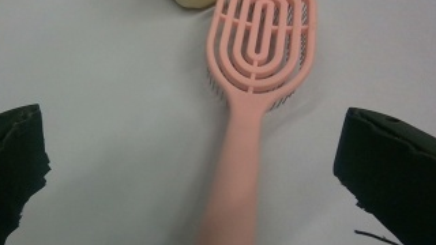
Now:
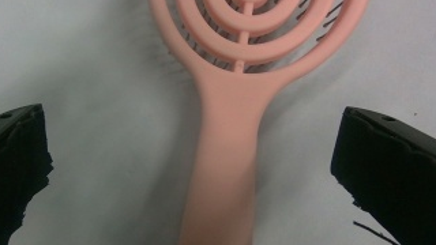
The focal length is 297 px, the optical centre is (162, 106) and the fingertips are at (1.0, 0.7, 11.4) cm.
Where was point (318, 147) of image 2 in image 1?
[305, 153]
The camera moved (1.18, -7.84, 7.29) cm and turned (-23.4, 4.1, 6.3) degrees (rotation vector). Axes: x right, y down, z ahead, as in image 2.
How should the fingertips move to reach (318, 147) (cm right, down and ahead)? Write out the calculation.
Same point in image 1: (305, 153)
Lens distortion: small
Without the rotation = (305, 153) rotated by (23.4, -4.1, -6.3) degrees = (281, 15)
Shift in y = 15 − 147 = -132 px
Pixels from centre = 15 − 106 = -91 px
Depth = (focal length × move down − pixels from centre × move ahead) ÷ shift = (297 × (-7.84) − (-91) × 7.29) ÷ (-132) = (-2328.48 − (-663.39)) ÷ (-132) = -1665.09 ÷ (-132) = 12.6 cm
Right of the camera = (x − centre x) × depth ÷ focal length = (318 − 162) × 12.6 ÷ 297 = 6.6 cm
Down from the camera = (y − centre y) × depth ÷ focal length = (147 − 106) × 12.6 ÷ 297 = 1.7 cm
From the fingertips = (right, down, depth) − fingertips = (6.6, 1.7, 12.6) − (1.0, 0.7, 11.4) = (5.6, 1.0, 1.2) cm
Would closing now pinch that exact spot? no
